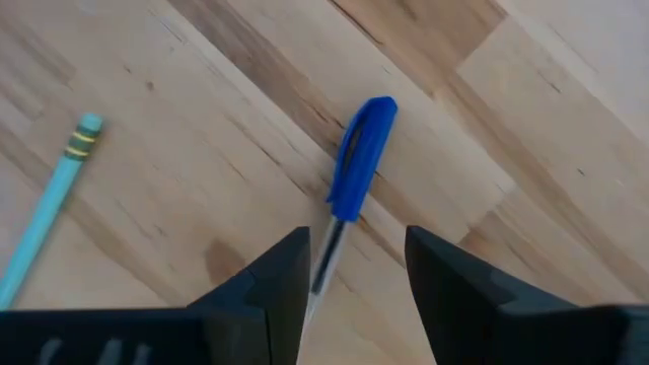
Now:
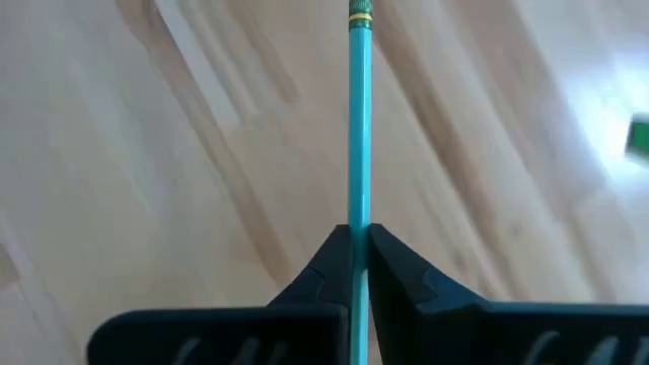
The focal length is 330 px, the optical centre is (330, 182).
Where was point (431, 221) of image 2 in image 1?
[261, 154]
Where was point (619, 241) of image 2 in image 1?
[542, 97]
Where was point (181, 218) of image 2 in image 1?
[15, 229]
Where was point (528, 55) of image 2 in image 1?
out of view
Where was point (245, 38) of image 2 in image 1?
out of view
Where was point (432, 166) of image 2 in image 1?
[243, 90]
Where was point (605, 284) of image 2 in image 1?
[529, 161]
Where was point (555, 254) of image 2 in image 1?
[441, 145]
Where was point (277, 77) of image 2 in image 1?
[44, 56]
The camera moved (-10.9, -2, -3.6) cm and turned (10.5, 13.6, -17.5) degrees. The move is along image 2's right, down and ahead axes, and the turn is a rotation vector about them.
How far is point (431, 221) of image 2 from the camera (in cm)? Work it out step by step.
Same point in image 1: (261, 154)
Lens distortion: small
Corrected for the turn = (261, 154) rotated by (-10.5, -13.6, 17.5) degrees = (178, 181)
Disparity in x = 178 - 431 = -253 px
Pixels from centre = 178 - 330 = -152 px
Depth = (focal length * move right - pixels from centre * move ahead) / disparity = (330 * (-10.9) - (-152) * (-3.6)) / (-253) = (-3597 - 547.2) / (-253) = -4144.2 / (-253) = 16.4 cm
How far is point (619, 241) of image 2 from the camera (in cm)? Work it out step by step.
Same point in image 1: (542, 97)
Lens distortion: small
Corrected for the turn = (542, 97) rotated by (-10.5, -13.6, 17.5) degrees = (448, 212)
Disparity in x = 448 - 619 = -171 px
Pixels from centre = 448 - 330 = 118 px
Depth = (focal length * move right - pixels from centre * move ahead) / disparity = (330 * (-10.9) - 118 * (-3.6)) / (-171) = (-3597 - (-424.8)) / (-171) = -3172.2 / (-171) = 18.6 cm
